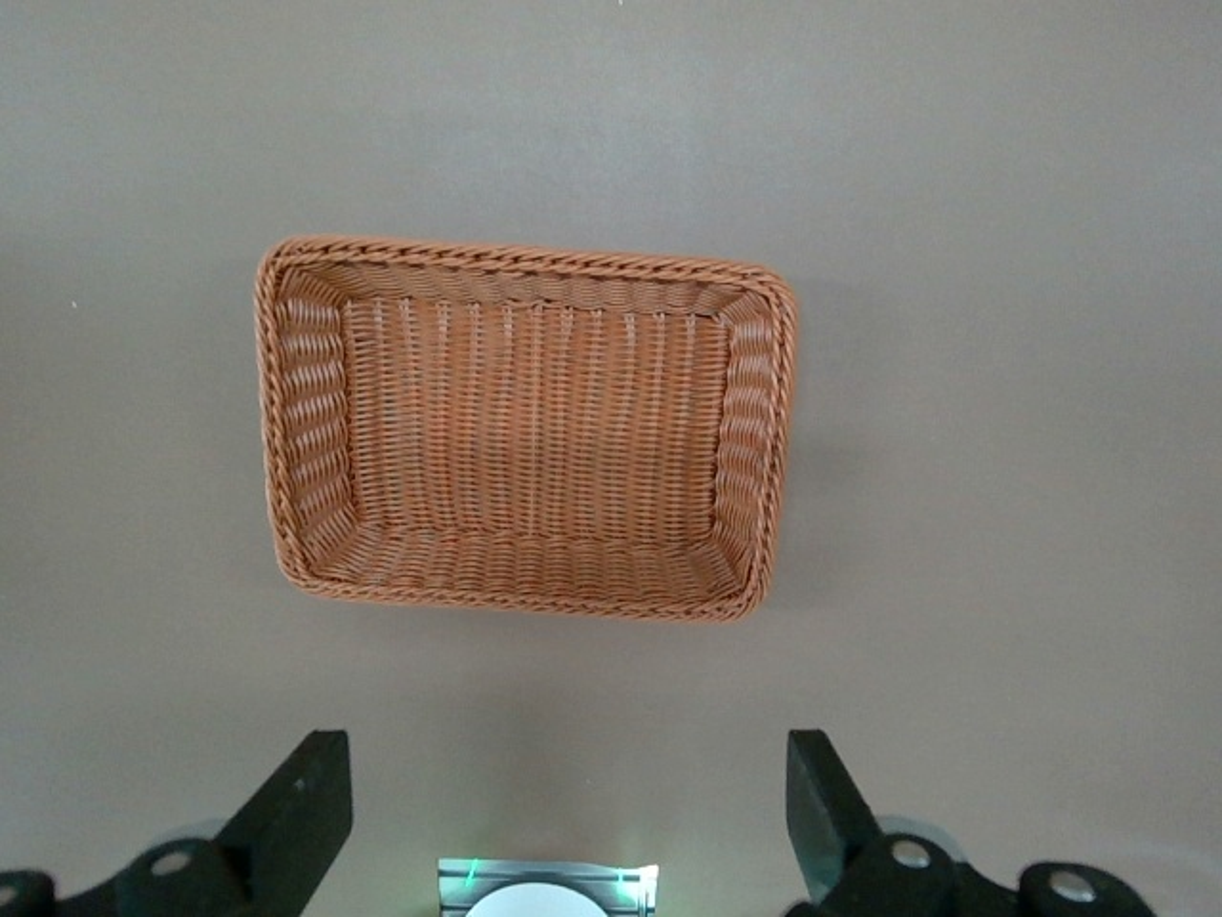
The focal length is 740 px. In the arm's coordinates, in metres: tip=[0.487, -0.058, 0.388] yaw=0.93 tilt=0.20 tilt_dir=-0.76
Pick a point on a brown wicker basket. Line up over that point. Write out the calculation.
Brown wicker basket: pixel (506, 428)
Going straight down, the gripper lands at: (614, 397)
Gap right in the image: about -0.080 m
Gap up in the image: about -0.021 m
Image right, in the arm's axes = (cos(yaw), sin(yaw)) = (cos(0.93), sin(0.93)) = (0.598, 0.802)
Image up, in the arm's axes = (-sin(yaw), cos(yaw)) = (-0.802, 0.598)
Move = gap right * image right + gap up * image up = -0.080 * (0.598, 0.802) + (-0.021) * (-0.802, 0.598) = (-0.031, -0.077) m
Goal = tip + move = (0.487, -0.058) + (-0.031, -0.077) = (0.456, -0.135) m
Length of the move = sqrt((-0.031)^2 + (-0.077)^2) = 0.083 m
Already lined up (within 0.02 m)? 0.083 >= 0.02, so no
